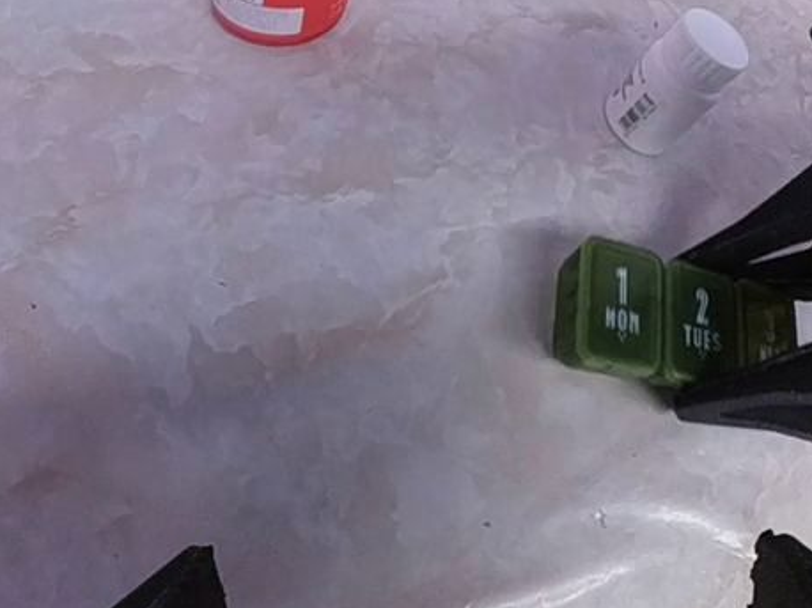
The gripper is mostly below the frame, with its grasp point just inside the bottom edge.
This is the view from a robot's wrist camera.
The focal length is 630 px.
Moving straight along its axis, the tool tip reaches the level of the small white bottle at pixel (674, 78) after 15.7 centimetres.
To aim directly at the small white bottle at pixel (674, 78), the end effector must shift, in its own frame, up.
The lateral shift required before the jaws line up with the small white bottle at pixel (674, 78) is 6.9 centimetres right.
